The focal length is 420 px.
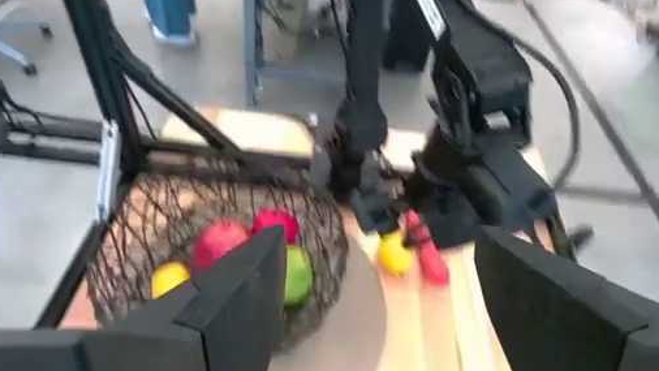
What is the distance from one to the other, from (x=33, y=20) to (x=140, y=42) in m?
0.649

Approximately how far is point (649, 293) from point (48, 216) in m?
2.439

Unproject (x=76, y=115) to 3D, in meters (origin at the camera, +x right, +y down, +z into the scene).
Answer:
(-1.234, -0.343, 2.032)

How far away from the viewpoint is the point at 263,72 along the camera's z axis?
2.005 meters

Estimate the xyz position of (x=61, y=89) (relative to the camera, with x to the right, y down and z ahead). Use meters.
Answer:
(-1.388, -0.500, 2.158)

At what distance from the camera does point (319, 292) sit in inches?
23.57

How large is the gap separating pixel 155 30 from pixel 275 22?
0.733 metres

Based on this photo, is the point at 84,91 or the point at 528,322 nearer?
the point at 528,322

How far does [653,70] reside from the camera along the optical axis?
3107 mm

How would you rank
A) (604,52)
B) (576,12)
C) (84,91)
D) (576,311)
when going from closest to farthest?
(576,311), (84,91), (604,52), (576,12)

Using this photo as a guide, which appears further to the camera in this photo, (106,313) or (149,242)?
(149,242)

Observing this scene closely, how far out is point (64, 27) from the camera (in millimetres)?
2538

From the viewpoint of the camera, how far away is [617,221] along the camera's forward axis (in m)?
1.964

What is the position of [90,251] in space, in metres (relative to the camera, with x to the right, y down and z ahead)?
(-0.343, 0.095, 0.602)

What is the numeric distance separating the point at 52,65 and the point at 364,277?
241.8 cm

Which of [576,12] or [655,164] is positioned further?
[576,12]

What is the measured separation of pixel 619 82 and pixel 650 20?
1.407 meters

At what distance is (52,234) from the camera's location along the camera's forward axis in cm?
157.4

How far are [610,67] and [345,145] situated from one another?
3309mm

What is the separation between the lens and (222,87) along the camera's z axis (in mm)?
2233

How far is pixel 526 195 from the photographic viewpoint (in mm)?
354

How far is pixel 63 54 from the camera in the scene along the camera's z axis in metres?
2.364

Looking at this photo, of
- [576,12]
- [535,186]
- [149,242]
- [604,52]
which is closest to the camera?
[535,186]
